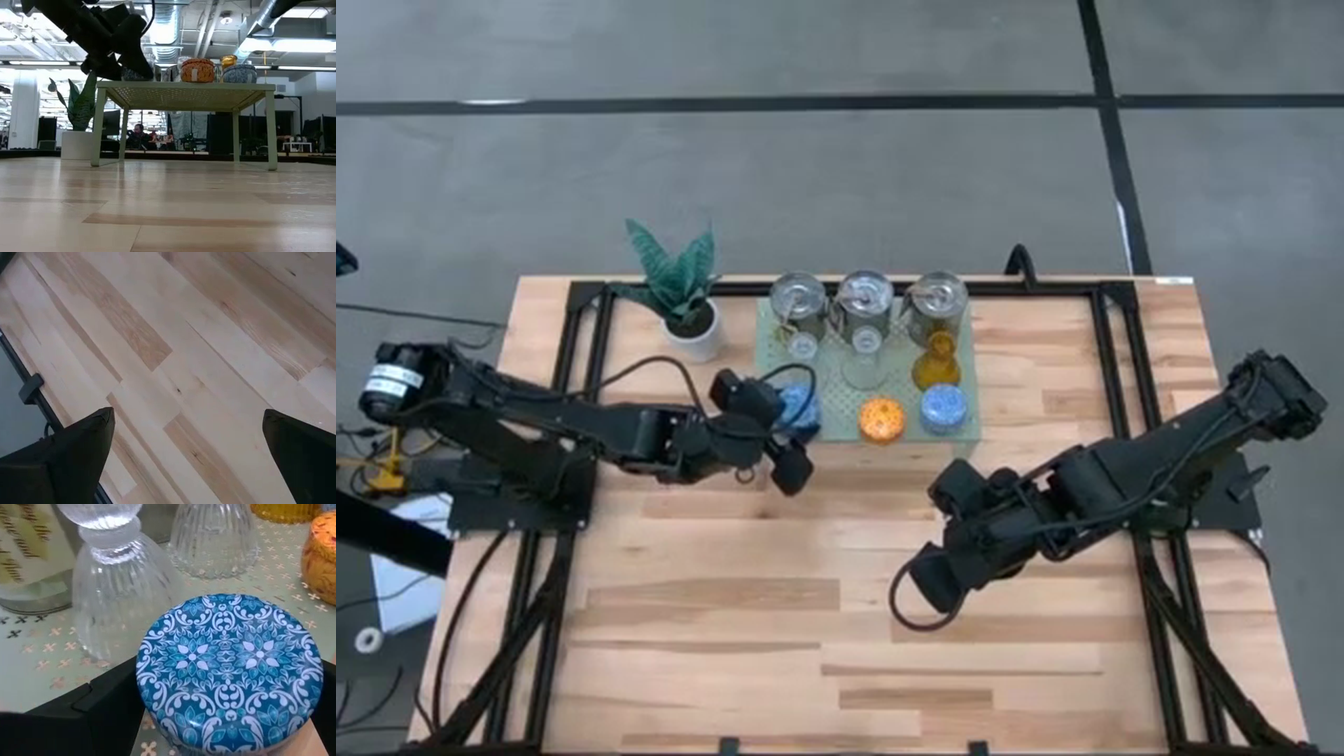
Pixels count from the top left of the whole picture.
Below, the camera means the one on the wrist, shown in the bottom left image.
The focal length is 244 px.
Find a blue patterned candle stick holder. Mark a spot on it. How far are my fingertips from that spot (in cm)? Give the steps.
Where the fingertips would meet: pixel (224, 665), depth ~ 11.0 cm
Blue patterned candle stick holder: pixel (228, 666), depth ~ 7.7 cm
Forward = object depth - fingertip depth = 7.7 - 11.0 = -3.3 cm
Right of the fingertips ~ -0.2 cm
Down from the fingertips ~ -0.6 cm
Distance = sqrt(forward**2 + right**2 + down**2) = sqrt((-3.3)**2 + (-0.2)**2 + (-0.6)**2) = 3.4 cm
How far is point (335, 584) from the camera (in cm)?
13.9
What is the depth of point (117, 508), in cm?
8.6
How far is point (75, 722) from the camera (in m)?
0.053
